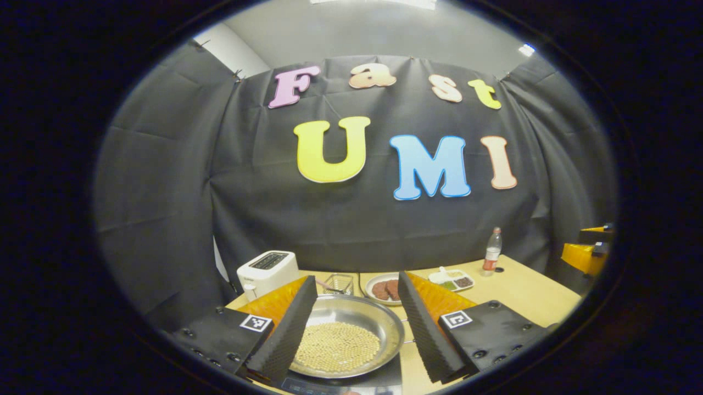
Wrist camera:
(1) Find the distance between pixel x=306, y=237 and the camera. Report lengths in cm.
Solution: 75.2 cm
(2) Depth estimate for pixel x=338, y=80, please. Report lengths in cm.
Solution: 75.6 cm
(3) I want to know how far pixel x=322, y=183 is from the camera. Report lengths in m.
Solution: 0.743 m
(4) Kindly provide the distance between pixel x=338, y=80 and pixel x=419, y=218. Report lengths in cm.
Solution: 92.2 cm
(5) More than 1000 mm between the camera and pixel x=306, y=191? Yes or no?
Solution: no
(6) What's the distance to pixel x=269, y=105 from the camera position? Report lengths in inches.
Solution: 30.8 in
